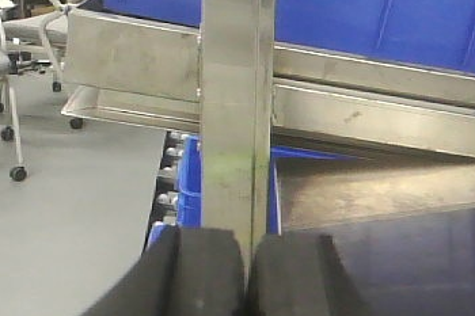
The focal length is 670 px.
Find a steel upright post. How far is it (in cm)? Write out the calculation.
Pixel: (239, 25)
Opposite edges: (200, 47), (271, 47)
Size in the image = 271 − 200 = 71 px
Physical size ≈ 6.5 cm
Distance from the camera = focal length × physical size / size in the image = 670 × 6.5 / 71 = 61.3 cm
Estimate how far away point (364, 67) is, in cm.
65.0
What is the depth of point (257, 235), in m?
0.591
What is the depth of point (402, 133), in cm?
63.4
